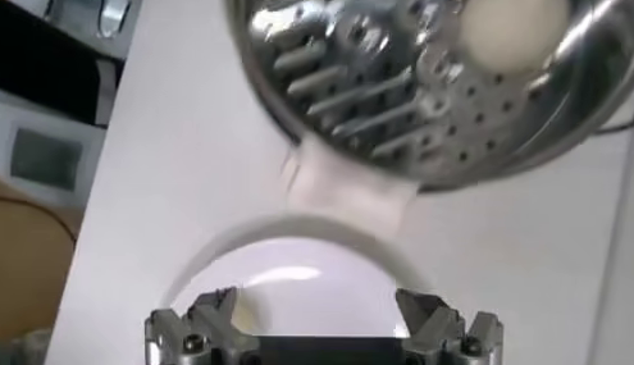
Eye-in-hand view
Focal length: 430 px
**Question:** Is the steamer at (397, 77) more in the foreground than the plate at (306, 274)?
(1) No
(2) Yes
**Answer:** 2

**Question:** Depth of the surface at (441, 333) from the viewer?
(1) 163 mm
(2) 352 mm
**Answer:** 1

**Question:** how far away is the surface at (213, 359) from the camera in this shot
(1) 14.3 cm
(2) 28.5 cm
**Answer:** 1

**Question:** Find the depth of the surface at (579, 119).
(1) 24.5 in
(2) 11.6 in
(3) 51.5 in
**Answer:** 2

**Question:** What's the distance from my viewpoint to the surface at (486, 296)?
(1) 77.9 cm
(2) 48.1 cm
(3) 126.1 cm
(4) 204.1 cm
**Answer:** 2

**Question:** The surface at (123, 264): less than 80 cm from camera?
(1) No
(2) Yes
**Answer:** 2

